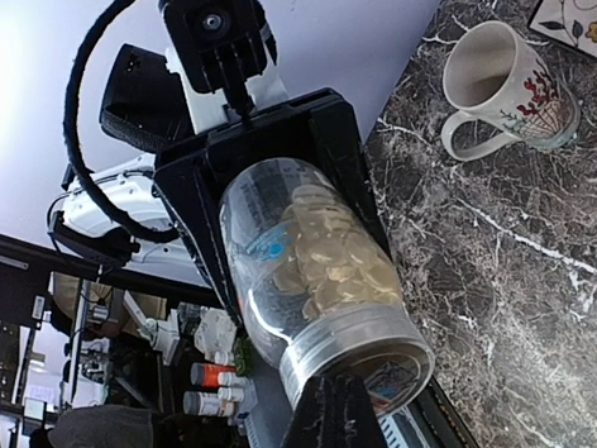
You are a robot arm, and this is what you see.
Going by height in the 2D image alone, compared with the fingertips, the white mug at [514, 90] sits higher.
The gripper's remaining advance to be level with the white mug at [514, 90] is 28.3 cm.
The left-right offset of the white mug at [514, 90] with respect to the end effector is 15.5 cm right.
